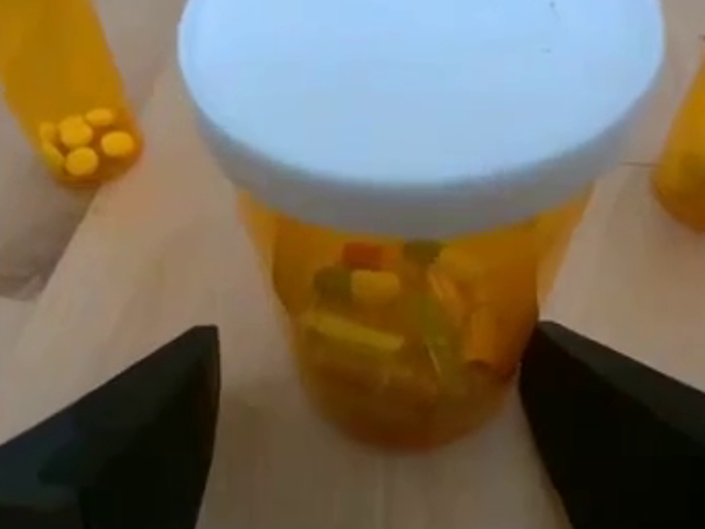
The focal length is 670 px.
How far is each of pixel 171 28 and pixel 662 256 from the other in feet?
0.369

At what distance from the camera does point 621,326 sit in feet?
0.357

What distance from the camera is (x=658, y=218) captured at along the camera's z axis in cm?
11.9

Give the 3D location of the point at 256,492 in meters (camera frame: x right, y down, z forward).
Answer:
(-0.014, 0.033, 0.097)

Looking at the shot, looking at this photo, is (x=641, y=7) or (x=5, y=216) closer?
(x=641, y=7)

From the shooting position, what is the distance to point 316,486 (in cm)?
9.7

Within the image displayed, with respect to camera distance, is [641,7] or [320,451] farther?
[320,451]

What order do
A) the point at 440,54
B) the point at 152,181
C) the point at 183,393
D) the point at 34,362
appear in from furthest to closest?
the point at 152,181 > the point at 34,362 > the point at 183,393 > the point at 440,54

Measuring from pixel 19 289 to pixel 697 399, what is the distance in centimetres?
10.2

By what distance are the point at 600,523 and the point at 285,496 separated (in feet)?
0.137

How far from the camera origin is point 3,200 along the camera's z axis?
124mm

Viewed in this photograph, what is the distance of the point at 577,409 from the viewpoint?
92 millimetres

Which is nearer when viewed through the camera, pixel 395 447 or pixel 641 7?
pixel 641 7

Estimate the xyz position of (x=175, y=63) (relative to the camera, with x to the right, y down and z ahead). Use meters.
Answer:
(-0.039, -0.044, 0.143)

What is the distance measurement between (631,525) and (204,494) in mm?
56

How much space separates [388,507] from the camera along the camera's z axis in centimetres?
9.5

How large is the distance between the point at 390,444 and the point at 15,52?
0.088 meters

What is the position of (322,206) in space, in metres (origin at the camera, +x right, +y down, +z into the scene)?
(-0.002, -0.004, 0.046)

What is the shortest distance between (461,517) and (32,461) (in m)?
0.058

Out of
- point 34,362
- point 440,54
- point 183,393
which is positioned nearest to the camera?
point 440,54

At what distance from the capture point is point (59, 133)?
0.121m

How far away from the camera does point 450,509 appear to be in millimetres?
95

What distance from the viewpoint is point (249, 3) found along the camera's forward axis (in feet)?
0.173
